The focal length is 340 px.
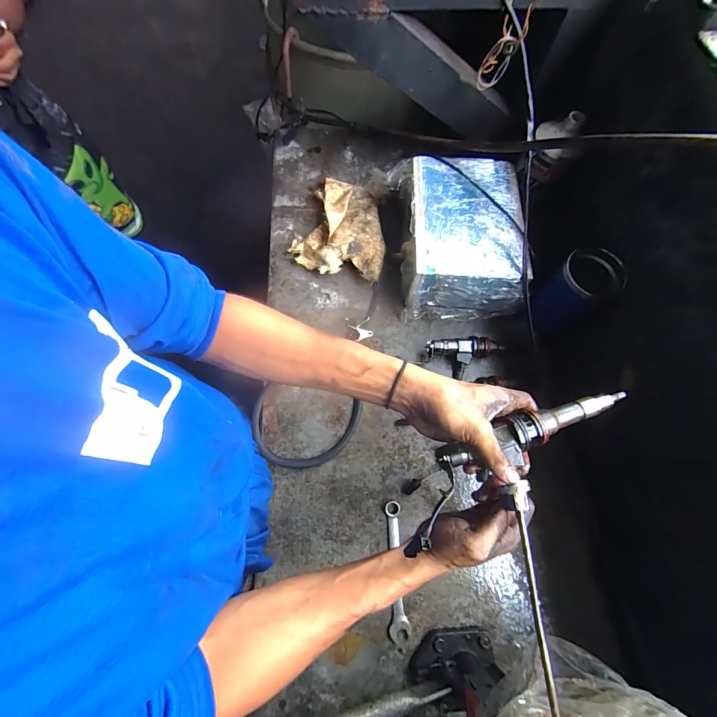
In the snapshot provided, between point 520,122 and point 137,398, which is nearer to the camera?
point 137,398

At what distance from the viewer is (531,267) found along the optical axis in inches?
21.91

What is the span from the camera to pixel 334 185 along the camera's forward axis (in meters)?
0.706

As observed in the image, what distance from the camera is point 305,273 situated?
664 mm

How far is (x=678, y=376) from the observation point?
1.474 feet

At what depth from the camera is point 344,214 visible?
26.91 inches

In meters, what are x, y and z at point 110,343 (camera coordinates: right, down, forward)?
(-0.160, -0.009, 0.221)

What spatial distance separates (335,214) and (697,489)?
2.366ft

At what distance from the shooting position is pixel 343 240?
2.125ft

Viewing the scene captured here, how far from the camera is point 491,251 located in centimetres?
56.2

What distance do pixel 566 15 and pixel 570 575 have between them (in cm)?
83.8

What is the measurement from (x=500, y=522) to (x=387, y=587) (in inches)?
4.99

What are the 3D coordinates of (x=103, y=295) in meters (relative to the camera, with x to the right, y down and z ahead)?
(-0.178, -0.044, 0.240)

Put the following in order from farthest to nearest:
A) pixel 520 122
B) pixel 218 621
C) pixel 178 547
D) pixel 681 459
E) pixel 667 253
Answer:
1. pixel 520 122
2. pixel 681 459
3. pixel 667 253
4. pixel 218 621
5. pixel 178 547

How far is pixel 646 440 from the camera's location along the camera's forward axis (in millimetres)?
509

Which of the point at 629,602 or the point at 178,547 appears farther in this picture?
the point at 629,602

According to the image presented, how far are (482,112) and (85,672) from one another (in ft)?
2.682

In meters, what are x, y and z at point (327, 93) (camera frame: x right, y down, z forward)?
(-0.086, -0.734, 0.952)

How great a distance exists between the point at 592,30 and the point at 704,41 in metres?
0.180

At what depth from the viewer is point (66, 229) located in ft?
0.689

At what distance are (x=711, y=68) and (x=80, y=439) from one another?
0.676 metres

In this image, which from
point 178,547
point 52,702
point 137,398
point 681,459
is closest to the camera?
point 52,702

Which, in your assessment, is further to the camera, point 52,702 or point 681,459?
point 681,459
